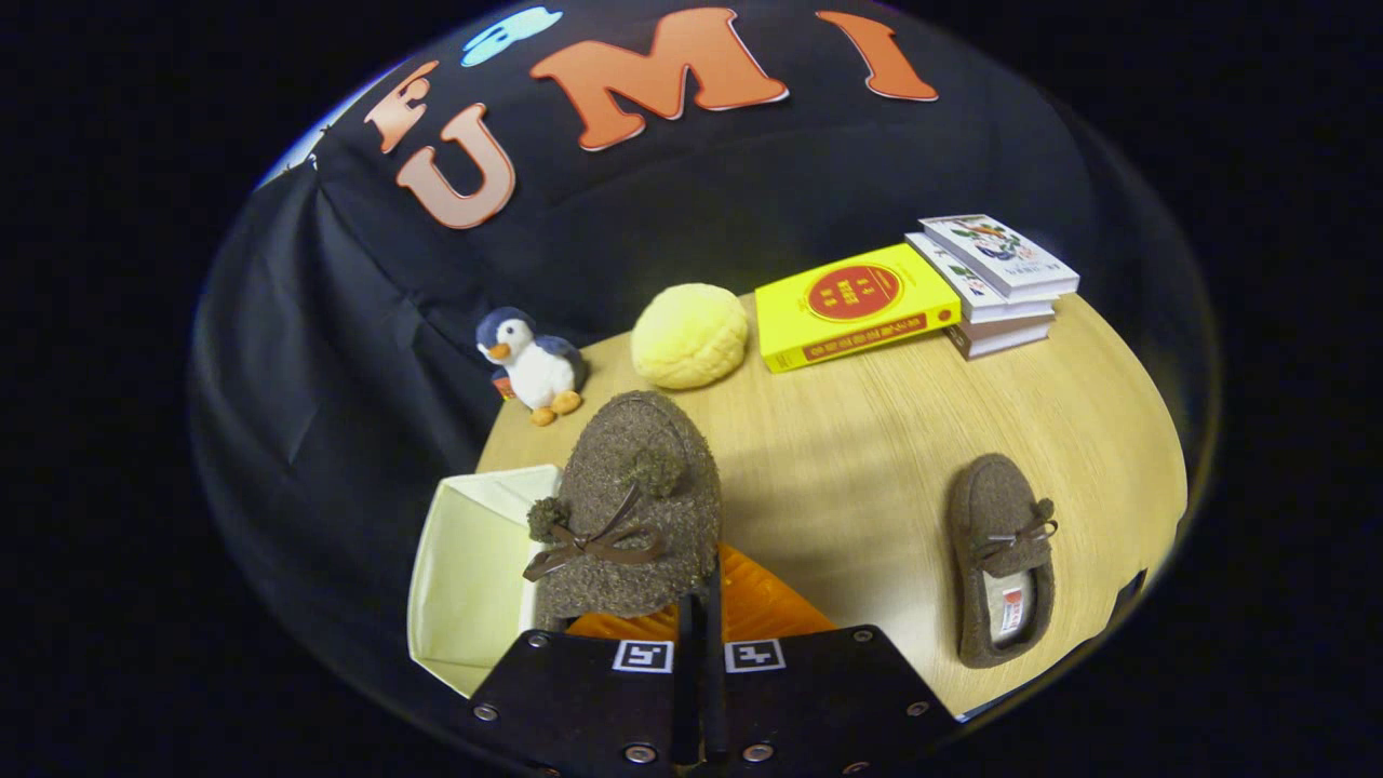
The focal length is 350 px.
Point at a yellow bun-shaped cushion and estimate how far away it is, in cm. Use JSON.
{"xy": [689, 335], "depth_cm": 43.4}
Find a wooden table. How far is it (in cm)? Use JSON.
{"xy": [864, 432], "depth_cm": 36.0}
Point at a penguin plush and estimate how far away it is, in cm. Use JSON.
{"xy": [532, 365], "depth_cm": 53.3}
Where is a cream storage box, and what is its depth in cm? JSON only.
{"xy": [467, 573], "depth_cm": 28.1}
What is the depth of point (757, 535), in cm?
33.3
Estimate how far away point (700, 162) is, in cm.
46.4
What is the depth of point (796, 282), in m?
0.515
